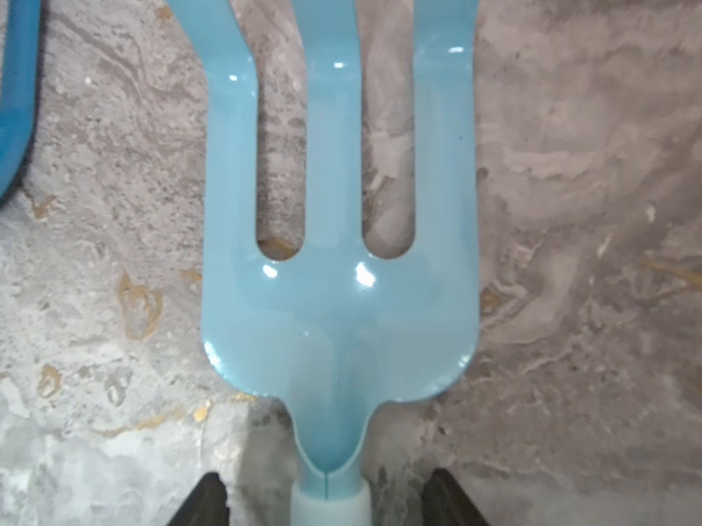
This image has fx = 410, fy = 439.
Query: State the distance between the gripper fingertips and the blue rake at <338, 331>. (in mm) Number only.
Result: 35
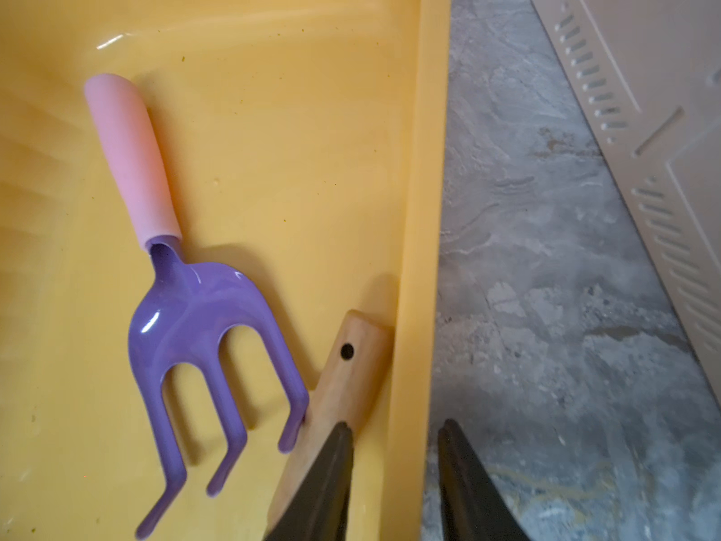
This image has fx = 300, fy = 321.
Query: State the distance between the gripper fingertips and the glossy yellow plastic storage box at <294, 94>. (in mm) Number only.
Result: 162
